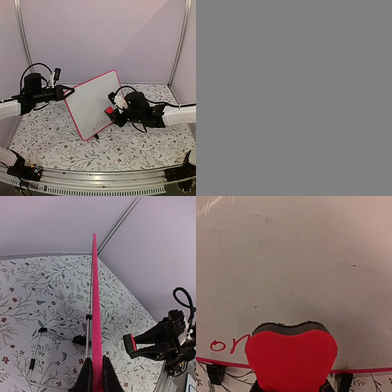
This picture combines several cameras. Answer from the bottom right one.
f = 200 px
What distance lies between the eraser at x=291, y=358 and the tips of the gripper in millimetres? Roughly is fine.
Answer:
The fingertips are 25 millimeters from the eraser at x=291, y=358.
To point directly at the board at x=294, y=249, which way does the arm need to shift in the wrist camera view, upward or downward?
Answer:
I'd say up.
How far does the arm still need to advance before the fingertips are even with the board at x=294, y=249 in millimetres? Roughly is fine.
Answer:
About 70 millimeters along the axis.
